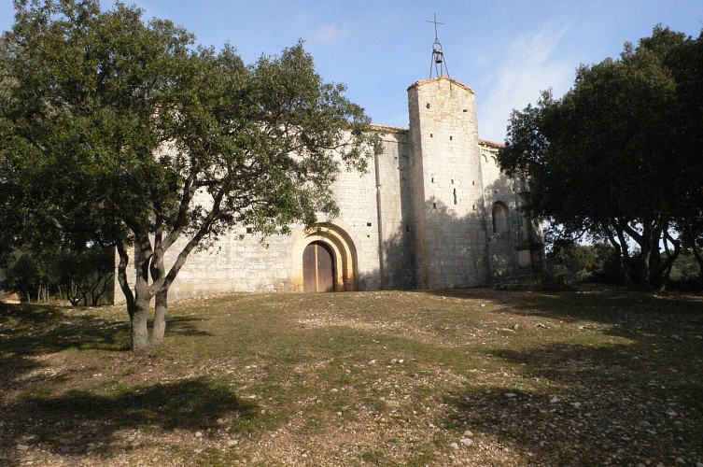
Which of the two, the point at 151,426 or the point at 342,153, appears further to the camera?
the point at 342,153

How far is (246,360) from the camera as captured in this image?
1095cm

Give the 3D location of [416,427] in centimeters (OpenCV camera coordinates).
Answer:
(96, 285, 734)

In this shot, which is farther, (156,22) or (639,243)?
(639,243)

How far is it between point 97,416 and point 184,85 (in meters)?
6.89

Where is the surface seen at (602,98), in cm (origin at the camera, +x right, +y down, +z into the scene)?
(1014, -545, 2016)

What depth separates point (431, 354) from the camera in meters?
11.0

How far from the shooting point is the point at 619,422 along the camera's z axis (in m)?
7.30

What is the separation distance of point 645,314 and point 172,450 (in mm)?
15140

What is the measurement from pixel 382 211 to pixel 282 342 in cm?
1607

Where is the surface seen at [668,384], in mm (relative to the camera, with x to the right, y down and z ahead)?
(5600, 2660, 8805)

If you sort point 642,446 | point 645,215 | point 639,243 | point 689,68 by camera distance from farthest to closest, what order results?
point 639,243, point 645,215, point 689,68, point 642,446

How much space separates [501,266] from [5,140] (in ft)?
82.3

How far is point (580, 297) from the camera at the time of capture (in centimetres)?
2062

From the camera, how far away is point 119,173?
9.55 metres

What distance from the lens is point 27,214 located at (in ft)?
35.2

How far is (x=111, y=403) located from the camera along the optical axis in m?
8.96

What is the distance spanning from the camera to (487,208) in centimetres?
3098

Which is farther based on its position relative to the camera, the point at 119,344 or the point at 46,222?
the point at 119,344

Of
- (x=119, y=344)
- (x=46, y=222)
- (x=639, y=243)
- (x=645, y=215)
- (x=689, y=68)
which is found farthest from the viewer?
(x=639, y=243)

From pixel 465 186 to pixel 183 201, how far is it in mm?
19546

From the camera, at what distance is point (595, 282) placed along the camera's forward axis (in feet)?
108

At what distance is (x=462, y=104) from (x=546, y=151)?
24.6 ft
